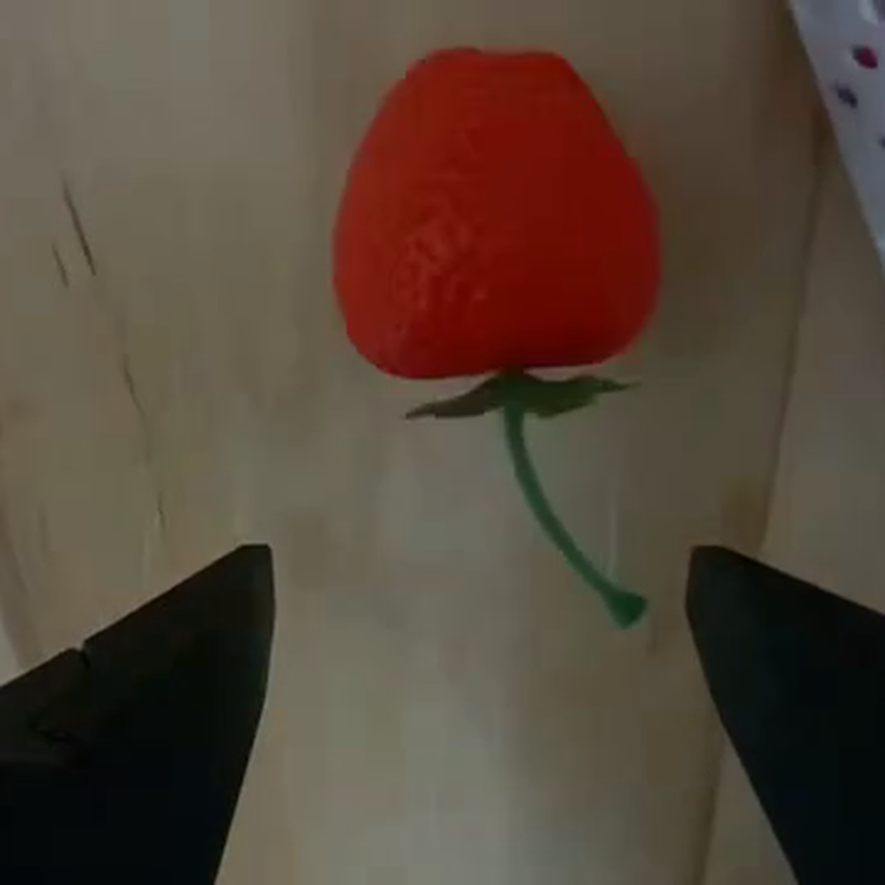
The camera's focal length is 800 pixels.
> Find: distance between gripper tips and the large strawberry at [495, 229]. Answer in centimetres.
4.9
